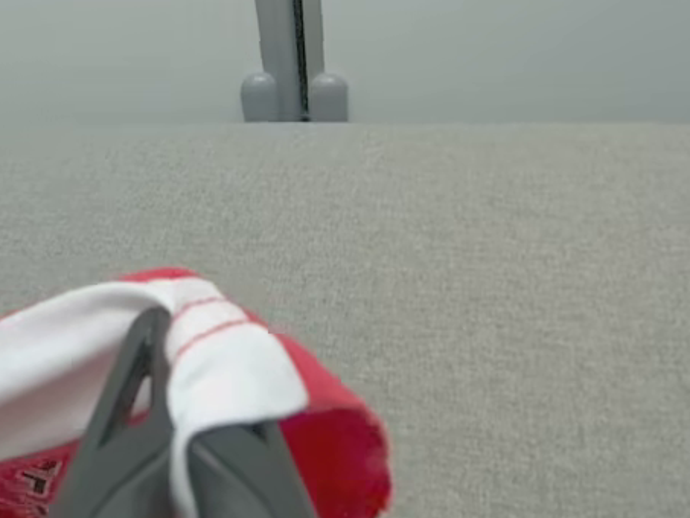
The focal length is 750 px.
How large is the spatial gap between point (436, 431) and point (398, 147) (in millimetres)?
208

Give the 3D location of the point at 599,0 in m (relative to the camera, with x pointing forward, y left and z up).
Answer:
(0.729, -0.219, 0.228)

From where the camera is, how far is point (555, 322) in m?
0.323

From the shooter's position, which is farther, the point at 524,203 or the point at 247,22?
the point at 247,22

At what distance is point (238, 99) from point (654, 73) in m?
0.399

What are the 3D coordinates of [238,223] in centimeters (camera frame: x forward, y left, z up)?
(37.8, 5.4, 1.8)

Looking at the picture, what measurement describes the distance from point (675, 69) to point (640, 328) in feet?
1.705

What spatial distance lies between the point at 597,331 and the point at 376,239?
10.1 centimetres

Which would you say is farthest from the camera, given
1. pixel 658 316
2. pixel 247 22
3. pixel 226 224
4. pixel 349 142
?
pixel 247 22

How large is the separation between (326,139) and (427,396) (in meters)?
0.206

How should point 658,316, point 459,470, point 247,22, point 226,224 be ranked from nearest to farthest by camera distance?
point 459,470, point 658,316, point 226,224, point 247,22

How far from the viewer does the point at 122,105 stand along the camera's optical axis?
0.842 meters

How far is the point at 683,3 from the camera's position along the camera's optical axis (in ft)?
2.380

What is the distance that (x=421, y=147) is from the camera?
44.7 cm

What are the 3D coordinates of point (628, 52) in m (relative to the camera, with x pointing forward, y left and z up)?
(0.758, -0.252, 0.189)

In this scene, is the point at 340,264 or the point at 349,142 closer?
the point at 340,264

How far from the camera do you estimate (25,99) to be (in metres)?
0.849

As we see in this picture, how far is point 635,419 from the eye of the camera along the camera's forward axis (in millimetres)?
287

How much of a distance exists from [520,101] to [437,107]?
77 mm

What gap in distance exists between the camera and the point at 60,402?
0.110 meters

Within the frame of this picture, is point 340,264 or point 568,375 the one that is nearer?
point 568,375

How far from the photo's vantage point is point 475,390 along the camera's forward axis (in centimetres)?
29.5

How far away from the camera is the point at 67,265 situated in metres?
0.350
